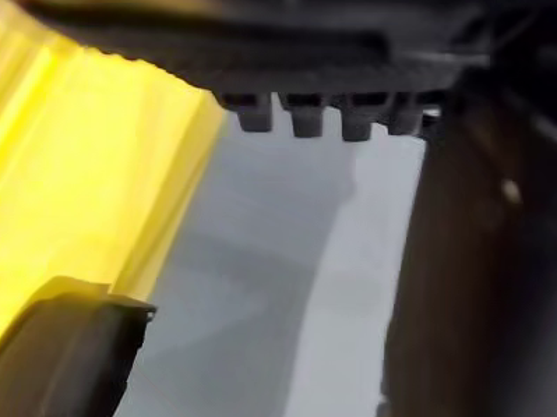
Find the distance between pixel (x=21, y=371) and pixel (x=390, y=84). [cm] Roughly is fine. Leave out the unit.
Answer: 31
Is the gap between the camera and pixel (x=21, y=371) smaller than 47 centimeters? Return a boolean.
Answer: true
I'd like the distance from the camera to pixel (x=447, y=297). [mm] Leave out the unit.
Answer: 54
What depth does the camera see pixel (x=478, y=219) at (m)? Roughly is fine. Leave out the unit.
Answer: 0.05
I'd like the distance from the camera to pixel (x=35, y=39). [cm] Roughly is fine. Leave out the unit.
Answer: 23
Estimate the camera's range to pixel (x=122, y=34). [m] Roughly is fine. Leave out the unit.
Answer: 0.05
